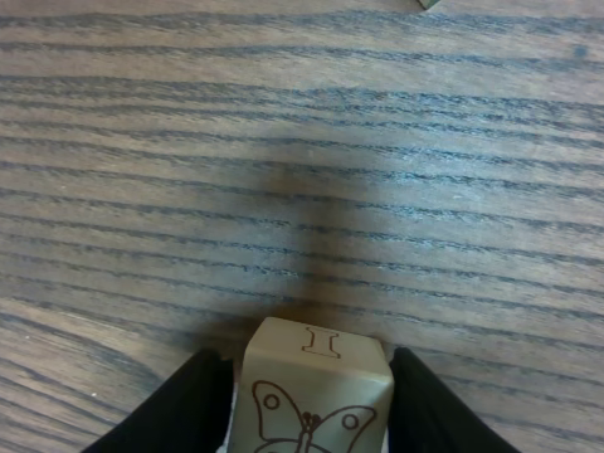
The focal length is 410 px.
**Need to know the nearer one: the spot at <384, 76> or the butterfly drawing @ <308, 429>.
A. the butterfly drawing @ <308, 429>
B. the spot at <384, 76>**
A

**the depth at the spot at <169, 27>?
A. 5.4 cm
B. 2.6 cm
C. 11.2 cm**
C

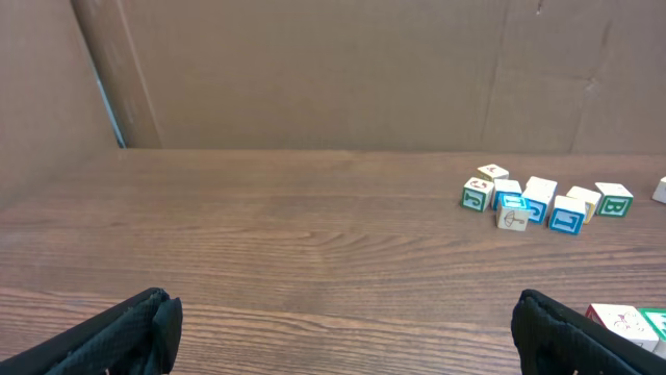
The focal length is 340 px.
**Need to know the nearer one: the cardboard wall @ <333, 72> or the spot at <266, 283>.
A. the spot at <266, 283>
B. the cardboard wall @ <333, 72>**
A

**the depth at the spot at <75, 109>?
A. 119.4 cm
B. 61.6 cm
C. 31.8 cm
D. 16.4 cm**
B

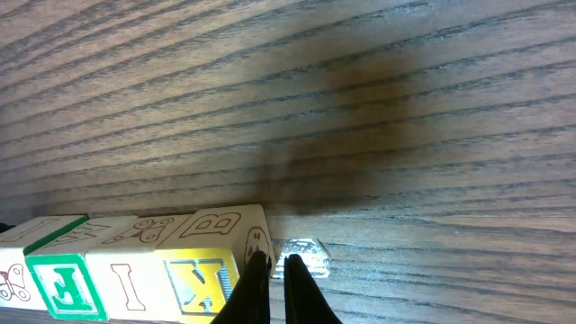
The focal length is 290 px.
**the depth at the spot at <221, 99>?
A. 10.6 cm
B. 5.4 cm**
A

